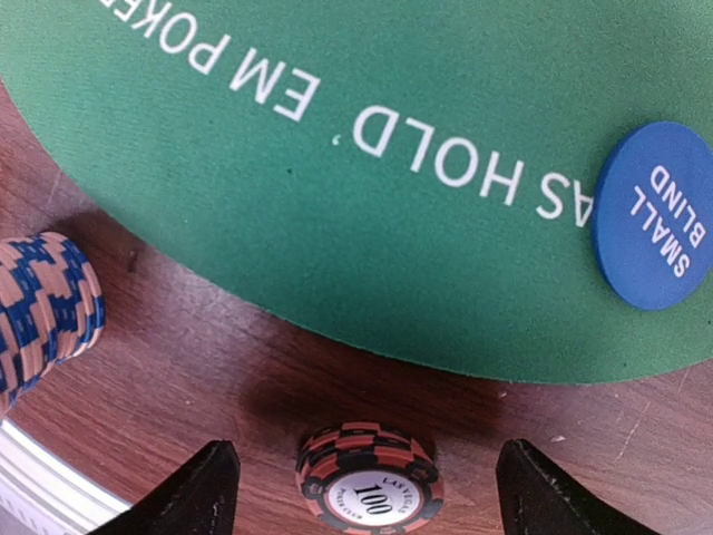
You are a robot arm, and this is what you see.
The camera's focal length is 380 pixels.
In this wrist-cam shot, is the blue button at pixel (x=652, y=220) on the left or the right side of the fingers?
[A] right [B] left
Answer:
[A]
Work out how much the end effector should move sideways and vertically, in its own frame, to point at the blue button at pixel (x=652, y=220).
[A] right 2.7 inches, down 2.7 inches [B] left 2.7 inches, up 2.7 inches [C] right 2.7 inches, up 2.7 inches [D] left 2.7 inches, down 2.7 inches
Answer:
[C]
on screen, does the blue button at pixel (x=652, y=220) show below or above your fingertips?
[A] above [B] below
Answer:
[A]
